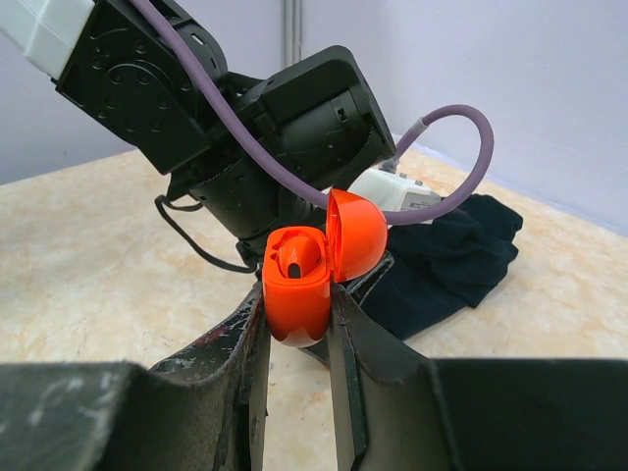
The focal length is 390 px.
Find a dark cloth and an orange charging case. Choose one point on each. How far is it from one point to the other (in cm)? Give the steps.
Dark cloth: pixel (452, 259), depth ≈ 40.3 cm
Orange charging case: pixel (304, 257), depth ≈ 11.9 cm
Offset across the image ≈ 14.9 cm
Depth offset = 40.3 - 11.9 = 28.4 cm
Straight-line distance = sqrt(offset across the image^2 + depth offset^2) = sqrt(14.9^2 + 28.4^2) = 32.1 cm
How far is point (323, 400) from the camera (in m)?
0.326
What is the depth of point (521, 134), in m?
0.609
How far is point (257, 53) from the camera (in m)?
0.861
